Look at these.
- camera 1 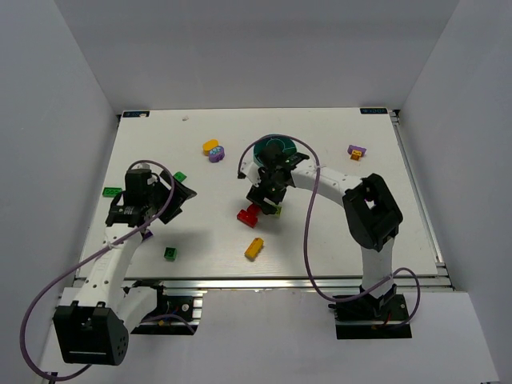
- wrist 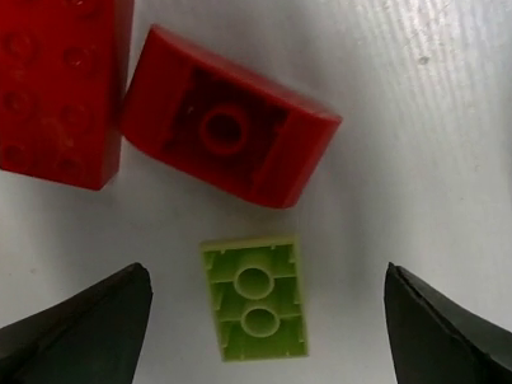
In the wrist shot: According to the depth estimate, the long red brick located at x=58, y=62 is 0.142 m from the camera.
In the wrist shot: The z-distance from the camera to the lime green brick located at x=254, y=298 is 0.165 m.
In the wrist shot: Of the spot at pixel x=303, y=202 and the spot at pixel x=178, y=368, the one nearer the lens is the spot at pixel x=303, y=202.
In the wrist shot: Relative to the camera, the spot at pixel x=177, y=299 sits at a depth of 0.194 m.
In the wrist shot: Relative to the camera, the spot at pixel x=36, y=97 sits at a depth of 0.146 m.
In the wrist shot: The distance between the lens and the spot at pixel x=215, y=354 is 0.203 m.
